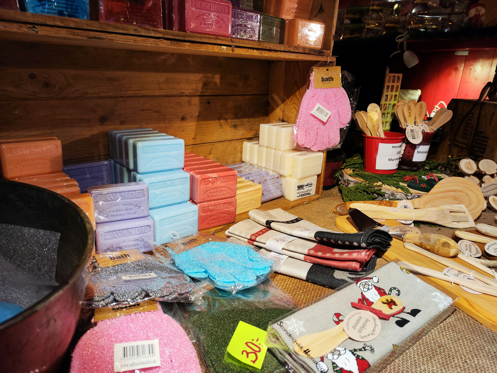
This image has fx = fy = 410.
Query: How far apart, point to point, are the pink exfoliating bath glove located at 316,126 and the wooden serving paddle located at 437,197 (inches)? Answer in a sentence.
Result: I'd say 11.0 inches.
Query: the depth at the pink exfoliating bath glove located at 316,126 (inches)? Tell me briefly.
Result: Somewhere near 34.3 inches.
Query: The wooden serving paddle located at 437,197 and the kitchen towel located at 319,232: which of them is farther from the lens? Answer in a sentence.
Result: The more distant is the wooden serving paddle.
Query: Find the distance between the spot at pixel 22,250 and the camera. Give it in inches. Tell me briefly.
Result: Somewhere near 16.6 inches.
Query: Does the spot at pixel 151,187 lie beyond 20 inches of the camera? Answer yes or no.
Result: yes
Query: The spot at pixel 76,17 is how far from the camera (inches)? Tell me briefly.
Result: Around 21.3 inches.
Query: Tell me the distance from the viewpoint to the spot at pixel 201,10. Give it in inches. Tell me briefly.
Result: 24.4 inches, roughly.
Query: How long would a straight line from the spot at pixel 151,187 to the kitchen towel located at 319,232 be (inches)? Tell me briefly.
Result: About 11.0 inches apart.
